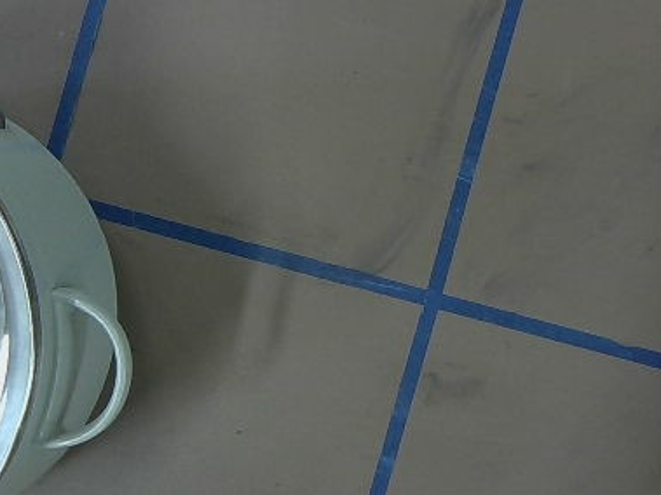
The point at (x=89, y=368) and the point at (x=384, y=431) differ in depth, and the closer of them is the point at (x=89, y=368).
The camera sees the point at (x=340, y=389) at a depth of 499 mm.
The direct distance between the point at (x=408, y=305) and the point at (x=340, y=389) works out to 66 mm.
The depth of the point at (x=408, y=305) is 495 mm.
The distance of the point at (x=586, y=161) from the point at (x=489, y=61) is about 86 mm.
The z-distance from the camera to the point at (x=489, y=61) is 484 mm.
